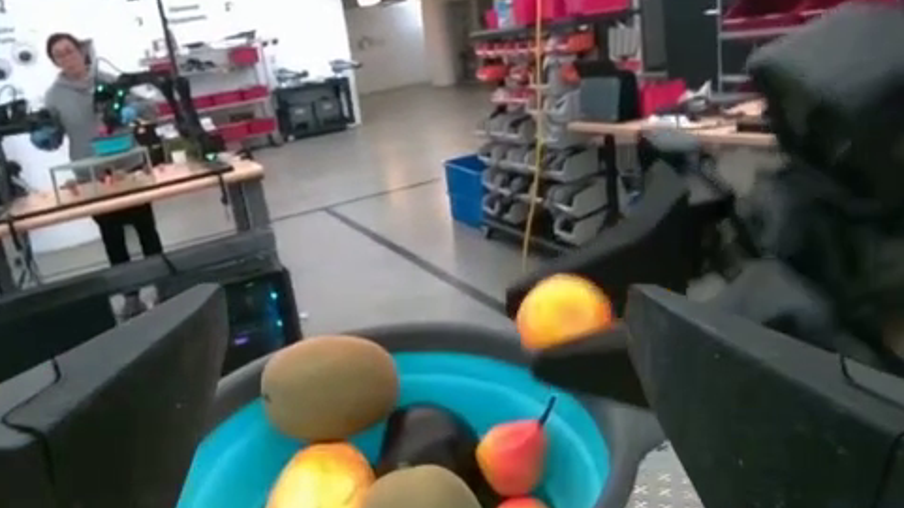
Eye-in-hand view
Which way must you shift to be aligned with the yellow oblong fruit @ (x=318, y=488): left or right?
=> left
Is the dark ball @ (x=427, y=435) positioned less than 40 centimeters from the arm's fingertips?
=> yes
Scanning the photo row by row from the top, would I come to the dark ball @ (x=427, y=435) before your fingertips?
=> no
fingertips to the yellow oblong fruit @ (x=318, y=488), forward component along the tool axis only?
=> 0.111 meters
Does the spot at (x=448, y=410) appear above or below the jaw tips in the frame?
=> below
